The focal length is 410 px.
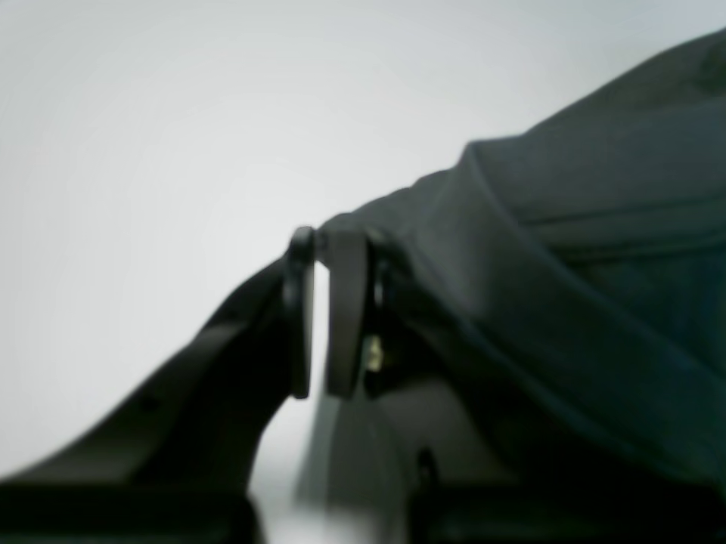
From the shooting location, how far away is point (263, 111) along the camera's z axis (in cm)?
16.9

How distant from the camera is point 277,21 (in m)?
0.18

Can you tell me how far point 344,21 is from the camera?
0.579 feet

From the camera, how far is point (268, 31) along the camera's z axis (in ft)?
0.60

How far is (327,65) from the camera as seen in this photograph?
0.17 metres
